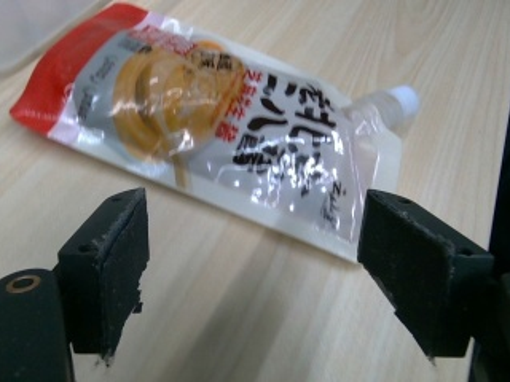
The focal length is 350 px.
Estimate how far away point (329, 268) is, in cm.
14.2
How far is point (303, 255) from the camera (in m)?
0.143
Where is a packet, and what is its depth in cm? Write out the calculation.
Pixel: (171, 102)
Edges: (57, 44), (395, 181)
Size in the image = √((395 - 57)² + (181 - 44)²) = 365 px
Actual size ≈ 16.4 cm
Distance from the camera = focal length · actual size / size in the image = 350 · 16.4 / 365 = 15.7 cm
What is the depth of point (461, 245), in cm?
6.8
